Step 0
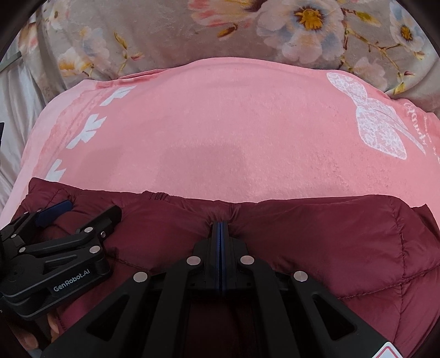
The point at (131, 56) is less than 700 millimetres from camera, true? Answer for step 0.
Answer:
Yes
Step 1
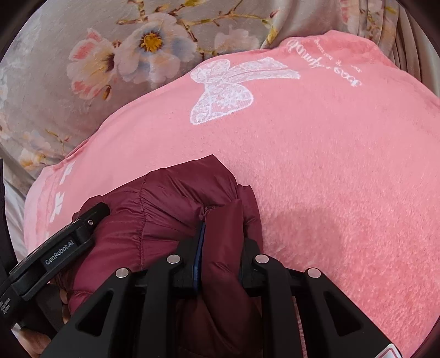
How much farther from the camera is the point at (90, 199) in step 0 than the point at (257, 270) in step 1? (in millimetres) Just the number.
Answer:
80
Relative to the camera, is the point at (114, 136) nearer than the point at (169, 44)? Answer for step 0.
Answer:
Yes
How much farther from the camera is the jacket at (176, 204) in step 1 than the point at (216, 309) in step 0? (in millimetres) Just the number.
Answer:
45
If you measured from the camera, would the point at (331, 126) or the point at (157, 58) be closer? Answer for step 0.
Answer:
point at (331, 126)
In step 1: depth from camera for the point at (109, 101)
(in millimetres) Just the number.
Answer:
388
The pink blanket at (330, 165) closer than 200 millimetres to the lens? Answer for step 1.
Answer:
Yes
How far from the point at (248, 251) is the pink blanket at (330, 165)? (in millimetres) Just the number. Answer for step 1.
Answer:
106
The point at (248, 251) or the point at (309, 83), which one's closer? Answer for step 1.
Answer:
point at (248, 251)
